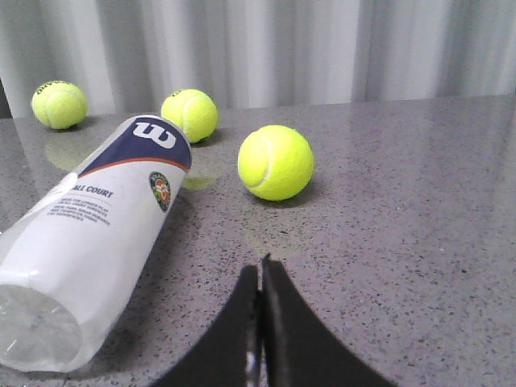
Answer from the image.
Q1. Looking at the image, how far left or right of the fingertips is the tennis ball at (275, 153) (millimeters)? Format: JSON Count left as positive.
A1. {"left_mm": -14}

Q2. From the fingertips, how far forward (along the gripper axis) is the tennis ball at (275, 153) (millimeters)? Format: JSON
A2. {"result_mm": 205}

